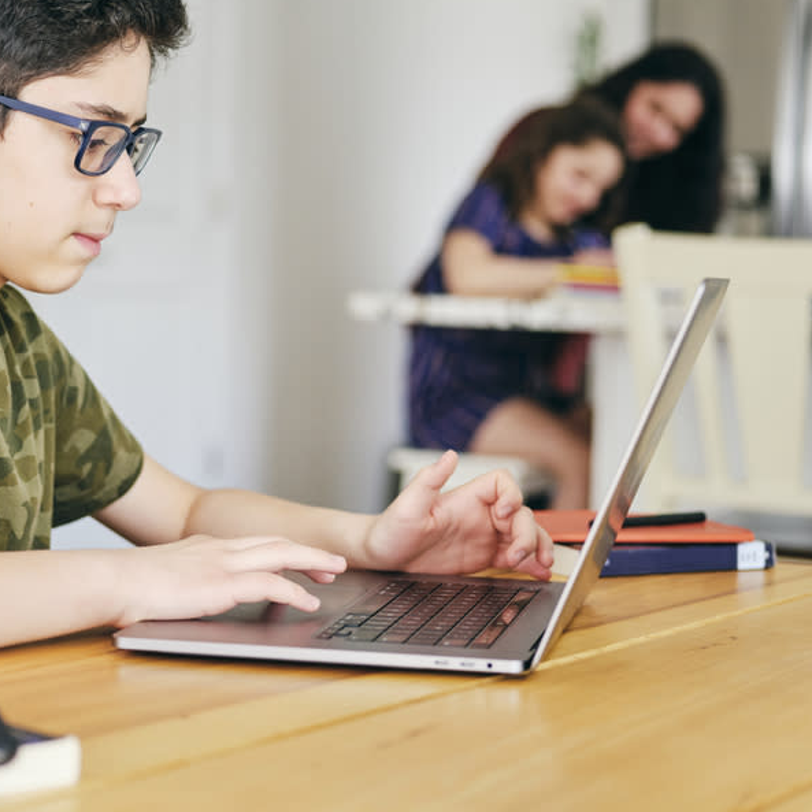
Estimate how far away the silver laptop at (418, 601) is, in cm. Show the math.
Edges: (116, 645), (727, 281)
Real size ≈ 43.3 cm
Size in pixels = sqrt((727 - 116)^2 + (645 - 281)^2) = 711 px
Focal length ≈ 1770 px
Depth = focal length * real size / size in pixels = 1770 * 43.3 / 711 = 107.8 cm
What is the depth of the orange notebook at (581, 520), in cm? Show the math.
Edges: (543, 529), (749, 530)
Real size ≈ 17.2 cm
Size in pixels = sqrt((749 - 543)^2 + (530 - 529)^2) = 206 px
Depth = focal length * real size / size in pixels = 1770 * 17.2 / 206 = 147.8 cm
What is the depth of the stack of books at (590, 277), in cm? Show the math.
Edges: (563, 276), (618, 279)
Real size ≈ 10.2 cm
Size in pixels = sqrt((618 - 563)^2 + (279 - 276)^2) = 55 px
Depth = focal length * real size / size in pixels = 1770 * 10.2 / 55 = 328.3 cm
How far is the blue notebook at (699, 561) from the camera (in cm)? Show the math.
Edges: (606, 561), (775, 556)
Real size ≈ 13.9 cm
Size in pixels = sqrt((775 - 606)^2 + (561 - 556)^2) = 169 px
Depth = focal length * real size / size in pixels = 1770 * 13.9 / 169 = 145.6 cm
